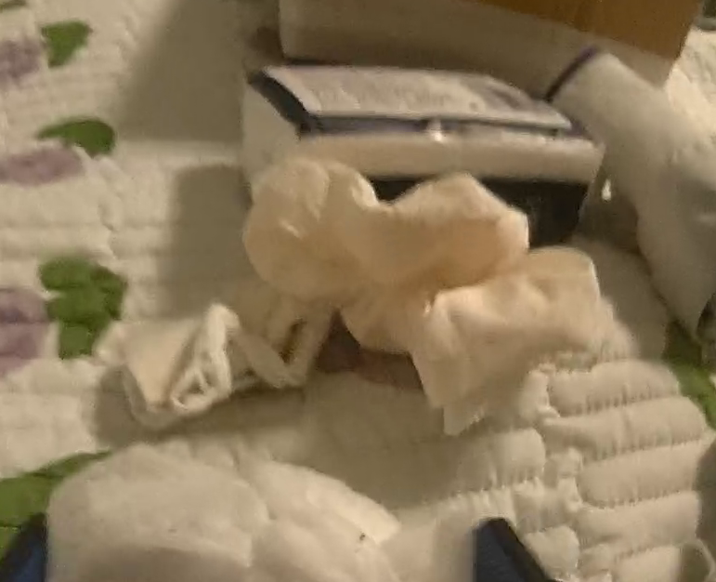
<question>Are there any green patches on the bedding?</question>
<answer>Yes, there are green patches on the bedding.</answer>
<question>Tell me if the cream crumpled cloth at (410, 266) is beyond 10 centimeters from the camera.</question>
<answer>Yes</answer>
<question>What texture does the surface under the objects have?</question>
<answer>Quilted, with stitched ridges</answer>
<question>the depth at pixel (343, 554), in cm?</question>
<answer>10 centimeters</answer>
<question>What's the depth of the white cotton wad at (215, 554) in this frame, in cm?</question>
<answer>9 centimeters</answer>
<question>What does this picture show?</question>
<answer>Crumpled pale cloth-like items lie on a quilted cover in front of a box-like object, with a white sleeve-like shape at the right.</answer>
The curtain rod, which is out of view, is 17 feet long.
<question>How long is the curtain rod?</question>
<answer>17 feet</answer>
